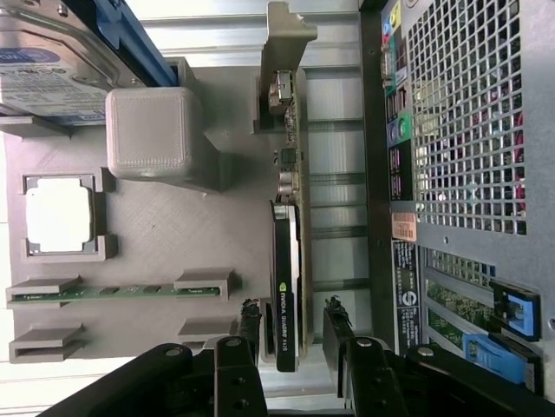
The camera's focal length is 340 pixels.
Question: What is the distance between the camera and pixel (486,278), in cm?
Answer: roughly 13.9cm

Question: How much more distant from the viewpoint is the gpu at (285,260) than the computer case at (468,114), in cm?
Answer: roughly 2.9cm

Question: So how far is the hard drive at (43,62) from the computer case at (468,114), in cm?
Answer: roughly 17.8cm

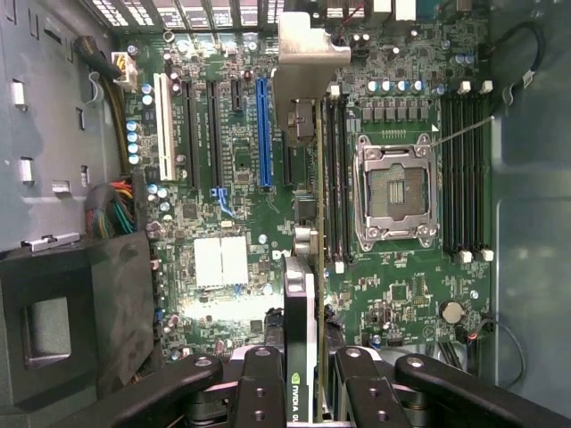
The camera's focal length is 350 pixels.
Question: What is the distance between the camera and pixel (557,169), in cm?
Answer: roughly 25.2cm

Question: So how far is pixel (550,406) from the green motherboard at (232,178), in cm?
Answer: roughly 30.8cm

